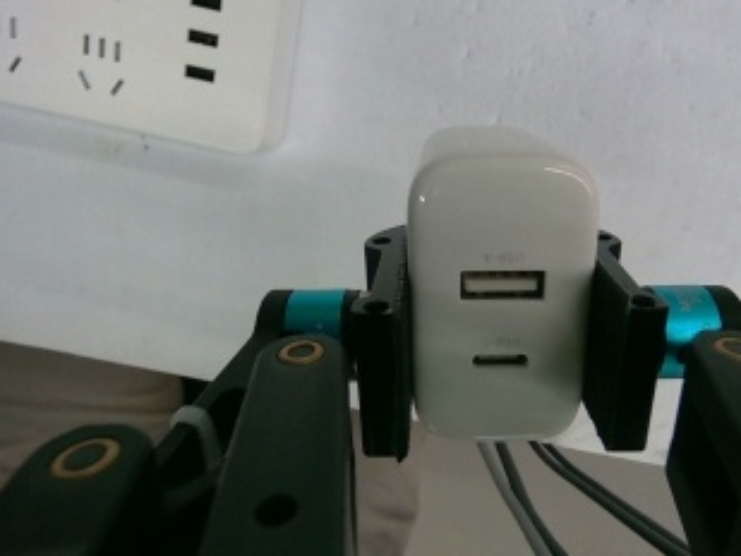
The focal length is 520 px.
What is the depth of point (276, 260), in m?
0.269
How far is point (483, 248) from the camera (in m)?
0.090
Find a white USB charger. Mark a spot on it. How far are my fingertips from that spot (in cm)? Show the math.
Where the fingertips would meet: pixel (477, 298), depth: about 11.2 cm
White USB charger: pixel (504, 200), depth: about 8.8 cm
Ahead = object depth - fingertip depth = 8.8 - 11.2 = -2.4 cm
Right of the fingertips: about 0.3 cm
Down from the fingertips: about -1.8 cm
Distance = sqrt(ahead^2 + right^2 + down^2) = sqrt((-2.4)^2 + 0.3^2 + (-1.8)^2) = 3.0 cm
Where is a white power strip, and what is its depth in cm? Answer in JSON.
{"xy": [149, 58], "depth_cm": 21.4}
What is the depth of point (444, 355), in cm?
9.7
